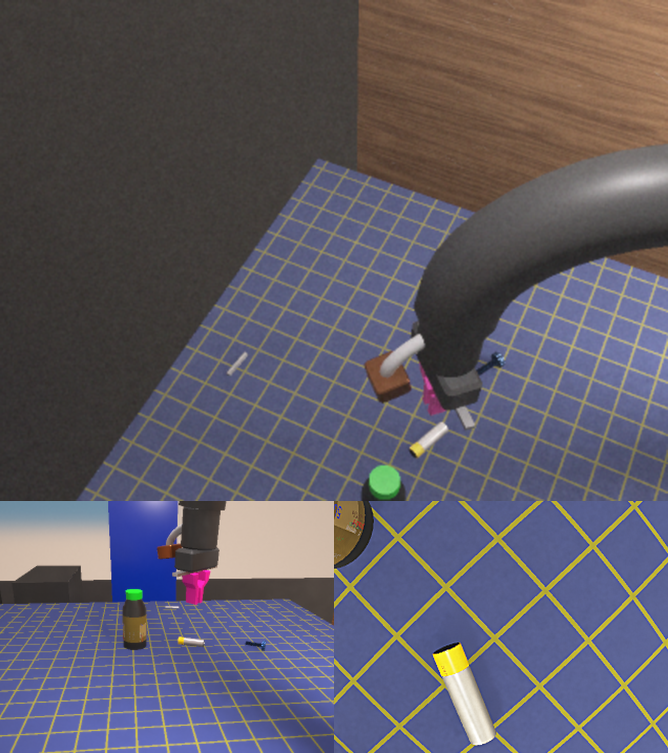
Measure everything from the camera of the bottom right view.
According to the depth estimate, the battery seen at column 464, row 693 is 15.2 centimeters from the camera.
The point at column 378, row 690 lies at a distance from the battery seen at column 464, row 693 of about 4.8 centimeters.
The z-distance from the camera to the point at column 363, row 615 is 15.6 centimeters.
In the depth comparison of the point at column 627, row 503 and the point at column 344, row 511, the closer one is the point at column 344, row 511.
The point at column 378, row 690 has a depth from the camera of 16.2 centimeters.
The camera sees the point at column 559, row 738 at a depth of 17.5 centimeters.
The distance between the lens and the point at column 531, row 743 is 17.3 centimeters.
